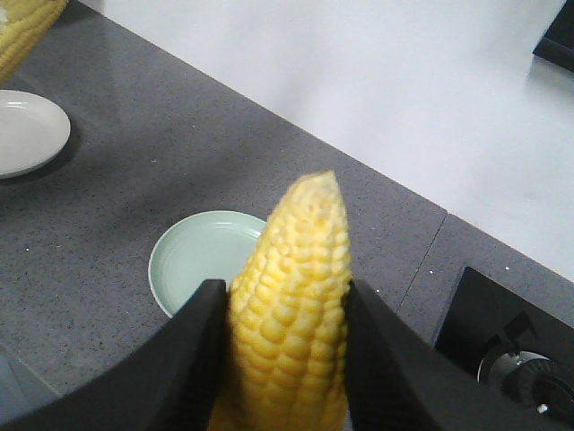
### Tell me the distance from the camera to the surface at 485,132. (Unit: inches) Digits only.
27.1

### How far does the surface at 88,380 lie from the point of view of this shot? (Unit: inches) Digits only.
18.3

### Estimate how far the surface at 81,149 lies from the surface at 88,380 in the physical scene. (Unit: inches) Digits only.
14.5

### Which one is farther, camera-wise: the surface at 160,46 or the surface at 81,149?
surface at 160,46

